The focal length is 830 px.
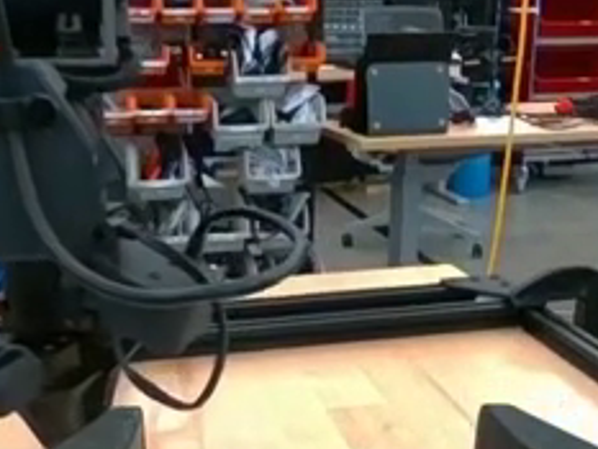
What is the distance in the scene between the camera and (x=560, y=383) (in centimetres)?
61.8

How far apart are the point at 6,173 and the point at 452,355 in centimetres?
44.1

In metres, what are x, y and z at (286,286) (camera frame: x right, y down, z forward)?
(-0.014, 0.060, 0.800)

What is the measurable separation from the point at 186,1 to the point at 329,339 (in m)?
1.677

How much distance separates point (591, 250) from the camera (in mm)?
3789

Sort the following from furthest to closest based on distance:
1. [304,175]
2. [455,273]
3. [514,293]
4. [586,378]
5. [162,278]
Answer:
[304,175] > [455,273] > [514,293] > [586,378] > [162,278]

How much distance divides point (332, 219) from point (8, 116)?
12.874 ft

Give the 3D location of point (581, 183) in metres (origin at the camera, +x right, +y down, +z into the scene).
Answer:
(1.661, -0.230, 5.120)

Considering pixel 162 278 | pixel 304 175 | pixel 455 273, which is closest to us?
pixel 162 278

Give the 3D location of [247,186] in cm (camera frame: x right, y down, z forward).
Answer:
(-14.6, -10.2, 229.1)

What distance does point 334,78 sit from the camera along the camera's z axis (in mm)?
2411

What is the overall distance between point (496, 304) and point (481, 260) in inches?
117.99

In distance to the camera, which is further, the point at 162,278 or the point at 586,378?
the point at 586,378

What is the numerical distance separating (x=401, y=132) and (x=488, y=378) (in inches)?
67.18

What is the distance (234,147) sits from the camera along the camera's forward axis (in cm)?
224.7

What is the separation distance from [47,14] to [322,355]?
37.7cm

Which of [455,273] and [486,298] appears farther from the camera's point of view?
[455,273]

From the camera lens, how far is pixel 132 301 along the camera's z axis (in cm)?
35.2

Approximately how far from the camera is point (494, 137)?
2.304m

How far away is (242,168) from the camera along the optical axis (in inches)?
89.73

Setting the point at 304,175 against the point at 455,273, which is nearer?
the point at 455,273

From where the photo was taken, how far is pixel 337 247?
12.137 feet

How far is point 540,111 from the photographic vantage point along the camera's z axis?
2.650 metres
